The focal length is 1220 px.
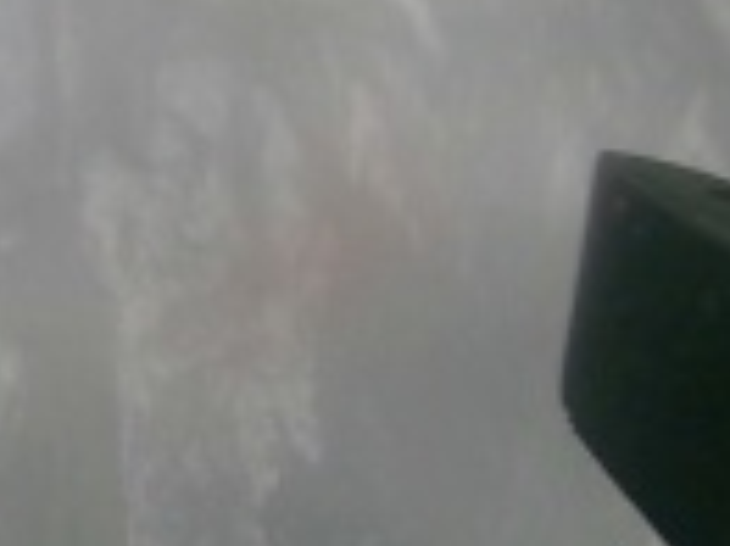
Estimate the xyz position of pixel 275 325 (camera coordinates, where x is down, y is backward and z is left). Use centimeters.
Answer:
(0.6, -14.1, 1.1)

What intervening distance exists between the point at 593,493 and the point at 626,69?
0.057m

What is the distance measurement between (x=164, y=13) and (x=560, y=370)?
0.230ft

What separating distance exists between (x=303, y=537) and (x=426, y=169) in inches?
1.93

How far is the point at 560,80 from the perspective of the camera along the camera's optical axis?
0.161 m

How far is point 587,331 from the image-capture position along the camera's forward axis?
0.356ft

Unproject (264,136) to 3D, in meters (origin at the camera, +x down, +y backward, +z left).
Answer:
(-0.017, -0.154, 0.013)

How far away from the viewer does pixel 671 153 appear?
0.514 feet

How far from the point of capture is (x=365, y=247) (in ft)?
0.483

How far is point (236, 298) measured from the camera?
0.467ft

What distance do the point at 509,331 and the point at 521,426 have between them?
0.011 meters

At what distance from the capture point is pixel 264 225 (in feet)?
0.485

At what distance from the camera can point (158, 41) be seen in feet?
0.529

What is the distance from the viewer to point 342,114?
0.157m

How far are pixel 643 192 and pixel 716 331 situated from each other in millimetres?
13

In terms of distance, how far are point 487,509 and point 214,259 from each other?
42 mm

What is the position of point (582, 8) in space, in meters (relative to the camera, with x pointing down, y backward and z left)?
(-0.035, -0.167, -0.028)

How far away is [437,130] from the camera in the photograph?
15.6cm
